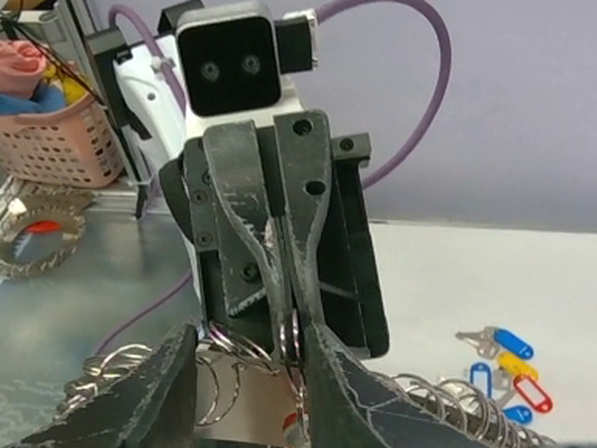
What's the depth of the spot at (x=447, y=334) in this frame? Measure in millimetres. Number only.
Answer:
728
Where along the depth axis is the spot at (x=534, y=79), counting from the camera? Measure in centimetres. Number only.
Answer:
74.5
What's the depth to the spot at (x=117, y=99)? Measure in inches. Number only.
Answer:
18.7
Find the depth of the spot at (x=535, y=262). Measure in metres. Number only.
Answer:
0.791
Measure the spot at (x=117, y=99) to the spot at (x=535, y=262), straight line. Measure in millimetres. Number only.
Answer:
565
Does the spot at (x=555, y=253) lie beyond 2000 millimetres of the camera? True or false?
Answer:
False
